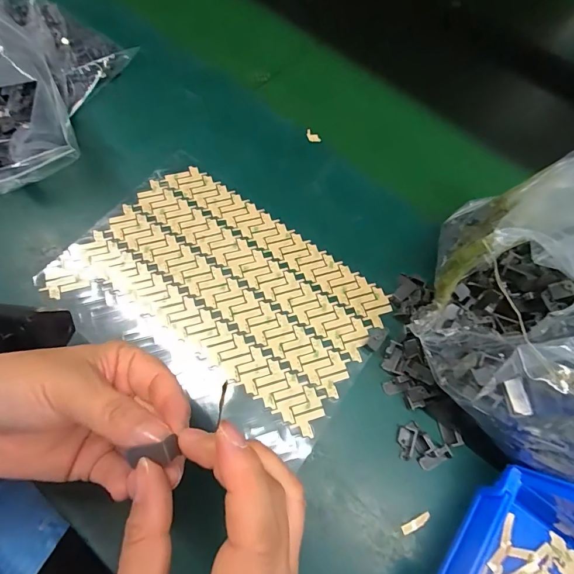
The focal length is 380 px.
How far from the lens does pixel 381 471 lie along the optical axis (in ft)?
0.870

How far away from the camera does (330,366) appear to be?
0.291 metres

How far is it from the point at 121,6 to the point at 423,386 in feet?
1.713

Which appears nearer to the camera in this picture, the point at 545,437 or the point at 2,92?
the point at 545,437

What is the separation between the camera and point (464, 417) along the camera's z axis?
27.4 cm

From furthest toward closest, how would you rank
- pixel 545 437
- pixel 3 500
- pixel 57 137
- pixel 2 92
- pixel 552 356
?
1. pixel 2 92
2. pixel 57 137
3. pixel 3 500
4. pixel 545 437
5. pixel 552 356

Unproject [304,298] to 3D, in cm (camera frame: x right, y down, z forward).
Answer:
(1.5, 1.0, 31.1)

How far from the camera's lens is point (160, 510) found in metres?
0.148

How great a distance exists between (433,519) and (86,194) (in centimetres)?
37.7

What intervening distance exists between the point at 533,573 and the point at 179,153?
417 mm

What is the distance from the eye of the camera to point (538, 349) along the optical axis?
0.183m

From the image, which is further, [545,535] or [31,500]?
[31,500]

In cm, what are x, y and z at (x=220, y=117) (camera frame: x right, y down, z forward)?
(-6.5, -16.5, 37.2)

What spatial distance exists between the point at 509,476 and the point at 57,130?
0.422 meters

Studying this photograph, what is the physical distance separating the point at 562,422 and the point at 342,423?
13.1cm

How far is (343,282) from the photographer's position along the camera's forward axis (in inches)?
12.57

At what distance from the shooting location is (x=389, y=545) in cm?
24.8

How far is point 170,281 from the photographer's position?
1.007ft

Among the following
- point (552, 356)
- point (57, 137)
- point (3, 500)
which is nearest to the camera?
point (552, 356)

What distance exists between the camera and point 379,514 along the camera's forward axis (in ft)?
0.835

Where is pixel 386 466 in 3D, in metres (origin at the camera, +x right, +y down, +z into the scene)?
(0.069, 0.125, 0.266)

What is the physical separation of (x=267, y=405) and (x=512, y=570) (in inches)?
7.35
